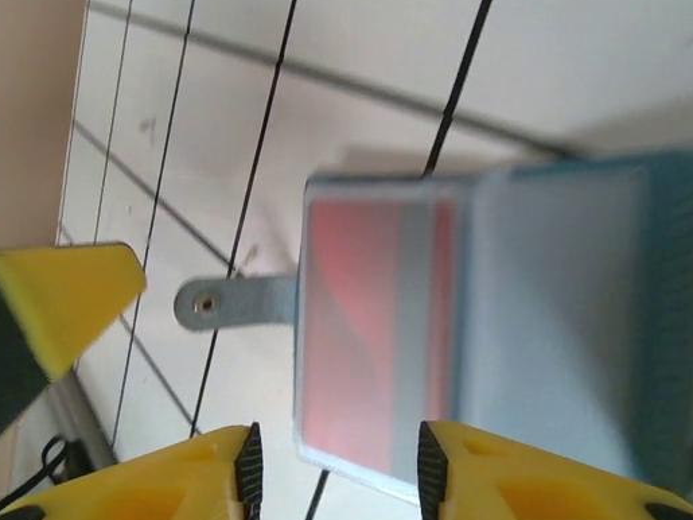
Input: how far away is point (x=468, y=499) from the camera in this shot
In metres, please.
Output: Around 0.065 m.
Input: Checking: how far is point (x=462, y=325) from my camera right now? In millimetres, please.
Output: It's about 151 mm away.
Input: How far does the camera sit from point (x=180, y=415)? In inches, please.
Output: 12.2 in from the camera.
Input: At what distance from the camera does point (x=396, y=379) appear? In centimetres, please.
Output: 16.4 cm, roughly.
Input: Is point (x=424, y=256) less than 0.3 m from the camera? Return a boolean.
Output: True
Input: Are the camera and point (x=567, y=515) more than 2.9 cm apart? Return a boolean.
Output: True
